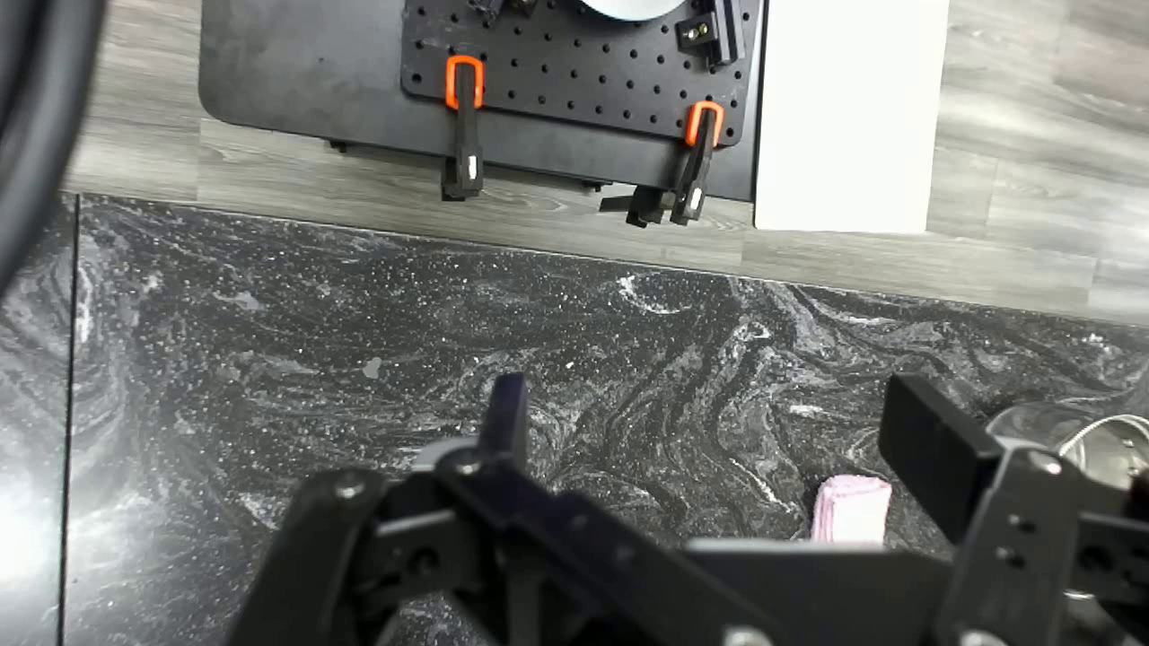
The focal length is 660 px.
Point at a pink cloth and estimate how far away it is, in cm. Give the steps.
Pixel: (851, 503)
Endpoints: (815, 505), (886, 514)
Apparent span = sqrt((886 - 815)**2 + (514 - 505)**2) = 72 px
True span ~ 7.1 cm
Depth = focal length * true span / apparent span = 660 * 7.1 / 72 = 65.1 cm
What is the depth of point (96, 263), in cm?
43.1
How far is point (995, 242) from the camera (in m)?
1.43
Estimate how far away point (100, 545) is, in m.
0.46
